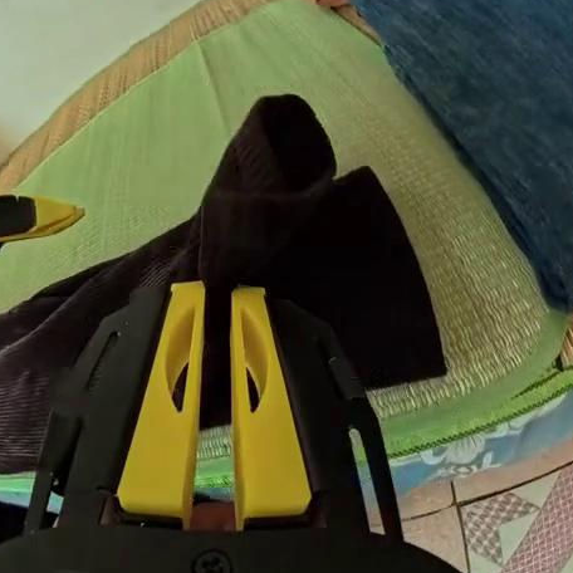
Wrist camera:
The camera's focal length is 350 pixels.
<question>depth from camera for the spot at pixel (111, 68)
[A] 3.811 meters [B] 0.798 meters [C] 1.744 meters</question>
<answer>B</answer>
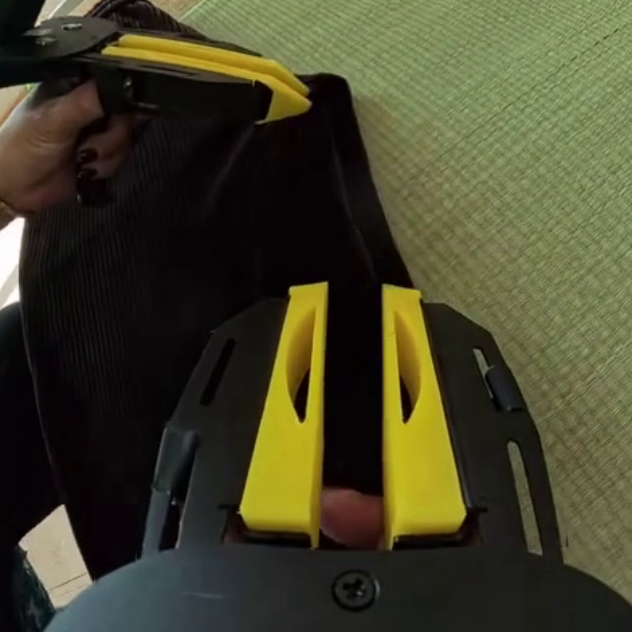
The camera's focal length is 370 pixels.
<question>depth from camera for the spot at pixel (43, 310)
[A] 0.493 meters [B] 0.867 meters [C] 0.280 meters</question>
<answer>C</answer>
